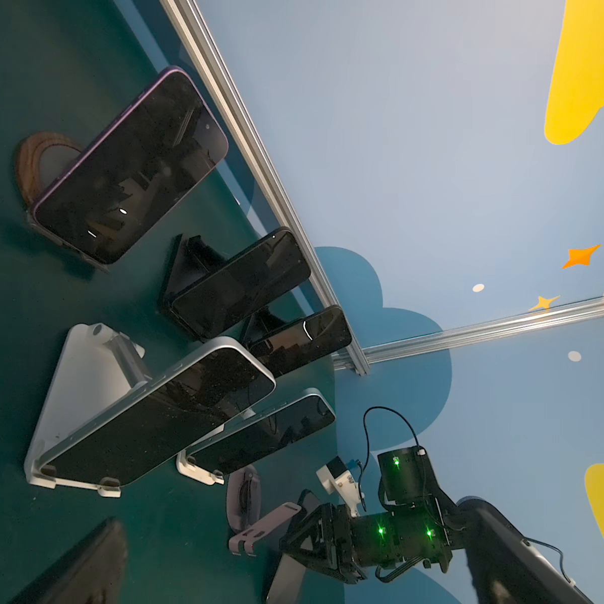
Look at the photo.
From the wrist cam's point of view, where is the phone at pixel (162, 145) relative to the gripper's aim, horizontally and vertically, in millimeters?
Left by 95 mm, up by 84 mm.

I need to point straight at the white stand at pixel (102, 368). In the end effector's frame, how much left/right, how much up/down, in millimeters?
Left by 152 mm, down by 62 mm.

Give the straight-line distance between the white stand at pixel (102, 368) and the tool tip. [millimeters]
Around 229 mm.

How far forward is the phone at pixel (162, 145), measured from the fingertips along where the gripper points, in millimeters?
Around 205 mm.

